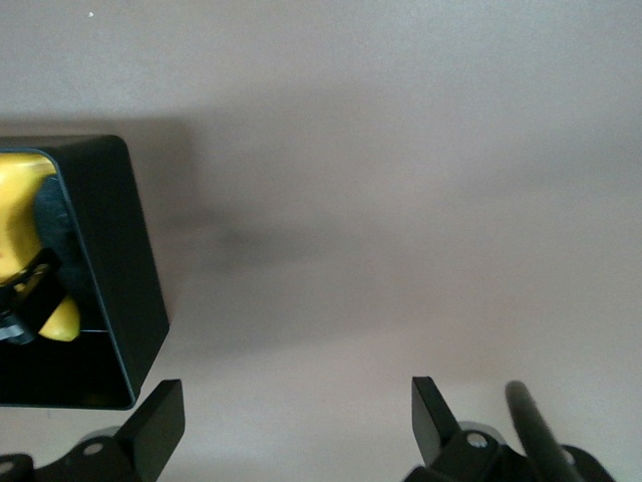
How far does the surface at <357, 285> lie from the point of view of this shot in centimetres? Tell me briefly. Answer: Around 39.1 centimetres.
Roughly how much farther back than the surface at <355, 75> is the surface at <590, 375> in centimetres? Tell me briefly. Answer: My estimate is 11.0 centimetres.
Estimate the distance between the camera and the surface at <336, 124>. I need it in centimetres. Tell me briefly. Answer: It's roughly 32.5 centimetres from the lens.
Tell me how far into the scene the surface at <508, 67> sits, measured from the camera. I need it in centimetres. Tell me briefly. Answer: Close to 29.8 centimetres.
Give me the depth of the surface at <485, 116>. I need it in centimetres. Tell me briefly. Answer: 31.5 centimetres or so.
Please report the distance between the lens and the surface at <204, 42>. I need it in centimetres. Tell me briefly. Answer: 30.5 centimetres from the camera.
I need the actual distance from the surface at <355, 75> to the surface at <590, 375>, not the on-screen one. I need it in centimetres. Tell me briefly. Answer: Best guess: 39.9 centimetres.
The surface at <357, 285> is how far from the surface at <485, 116> in centimetres? Tell me briefly. Answer: Somewhere around 19.1 centimetres.
